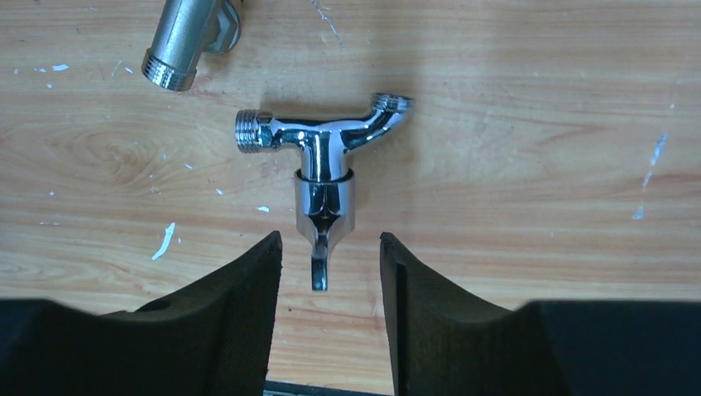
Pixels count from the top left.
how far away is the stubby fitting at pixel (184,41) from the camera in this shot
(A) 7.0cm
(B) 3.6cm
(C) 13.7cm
(C)
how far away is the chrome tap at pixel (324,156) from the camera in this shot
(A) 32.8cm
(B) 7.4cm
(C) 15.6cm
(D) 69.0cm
(C)
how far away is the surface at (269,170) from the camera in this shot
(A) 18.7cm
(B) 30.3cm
(A)
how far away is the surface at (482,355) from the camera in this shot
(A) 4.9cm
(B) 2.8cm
(A)
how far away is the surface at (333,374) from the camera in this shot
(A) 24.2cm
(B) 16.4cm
(A)
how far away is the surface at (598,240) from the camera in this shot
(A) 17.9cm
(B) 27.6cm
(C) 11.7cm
(A)
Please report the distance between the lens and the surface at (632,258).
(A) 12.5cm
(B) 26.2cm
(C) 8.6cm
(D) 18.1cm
(D)
